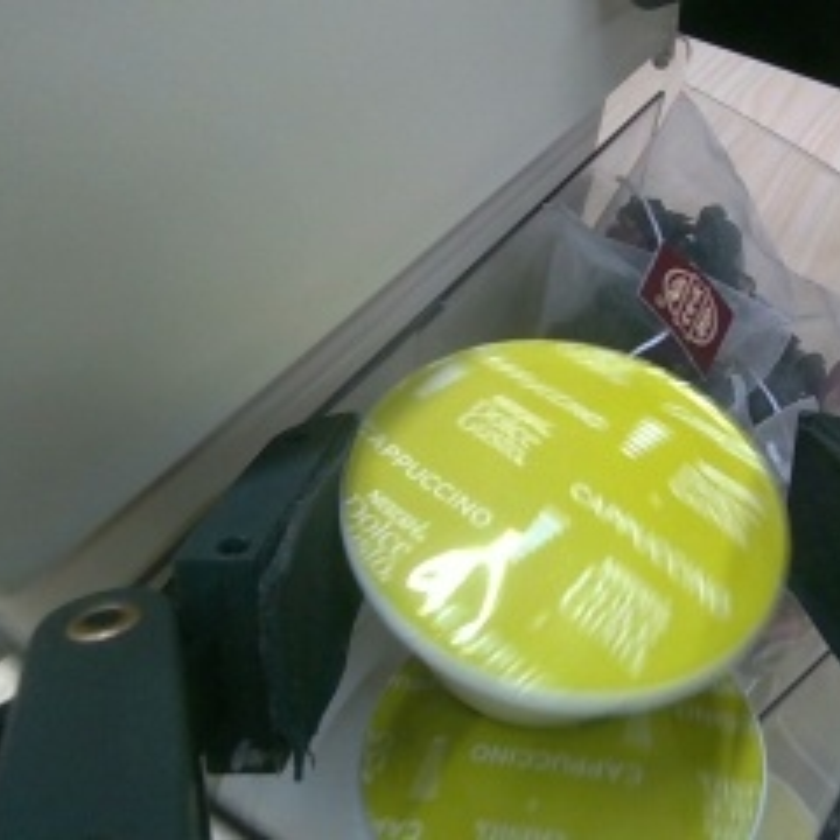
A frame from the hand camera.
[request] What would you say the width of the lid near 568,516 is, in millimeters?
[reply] 49mm
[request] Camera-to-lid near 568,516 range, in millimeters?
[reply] 80mm
